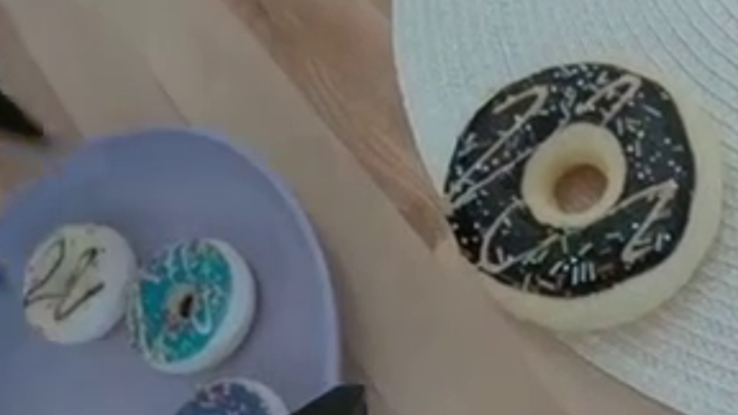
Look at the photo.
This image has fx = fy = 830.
| estimated depth of point <524, 216> (centimetres) | 23.7 |
| point <513, 37> camera range (centimetres) | 29.2 |
| estimated depth of point <272, 357> (centimetres) | 29.6 |
| depth to point <470, 321> (centimetres) | 26.8 |
| sensor-to-point <137, 329> distance (centimetres) | 31.6 |
| viewer distance to point <336, 188> (centimetres) | 31.4 |
| point <470, 321> distance from point <137, 329> (centimetres) | 12.4 |
